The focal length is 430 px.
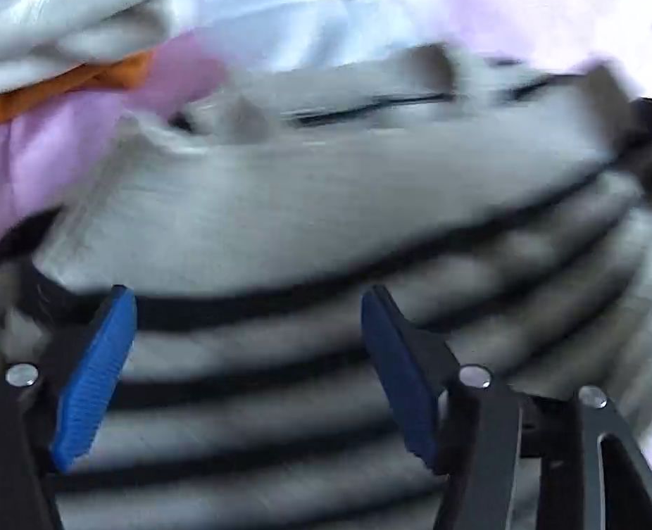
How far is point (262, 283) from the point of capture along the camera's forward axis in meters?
0.139

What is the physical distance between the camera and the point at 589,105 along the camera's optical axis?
204mm

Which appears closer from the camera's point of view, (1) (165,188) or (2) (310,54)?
(1) (165,188)

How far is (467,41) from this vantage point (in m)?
0.204

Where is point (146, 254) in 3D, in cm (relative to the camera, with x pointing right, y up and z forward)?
(-5.6, 0.2, 12.8)

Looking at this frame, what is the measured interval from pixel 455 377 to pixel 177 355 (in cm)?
8.6

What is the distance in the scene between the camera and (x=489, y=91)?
0.186 m

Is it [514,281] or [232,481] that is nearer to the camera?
[232,481]

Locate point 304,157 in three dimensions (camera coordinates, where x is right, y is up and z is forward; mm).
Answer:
(-7, 37, 147)

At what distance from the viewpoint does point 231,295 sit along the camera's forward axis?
136 millimetres

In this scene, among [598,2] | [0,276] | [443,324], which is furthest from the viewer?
[598,2]

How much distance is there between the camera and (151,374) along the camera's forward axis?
0.408 ft

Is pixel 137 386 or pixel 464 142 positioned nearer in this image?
pixel 137 386

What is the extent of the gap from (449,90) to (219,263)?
126mm

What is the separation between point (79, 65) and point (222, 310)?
11.3 cm

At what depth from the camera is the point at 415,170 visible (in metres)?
0.157

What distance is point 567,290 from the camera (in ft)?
0.543

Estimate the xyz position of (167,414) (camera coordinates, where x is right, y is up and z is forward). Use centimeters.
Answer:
(-4.6, -4.8, 12.2)

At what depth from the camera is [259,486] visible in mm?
121

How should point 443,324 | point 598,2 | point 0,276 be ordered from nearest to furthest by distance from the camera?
point 0,276
point 443,324
point 598,2

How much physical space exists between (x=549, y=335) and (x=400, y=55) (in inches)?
5.42

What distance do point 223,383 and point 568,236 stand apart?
0.154m

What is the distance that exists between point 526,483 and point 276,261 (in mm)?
125
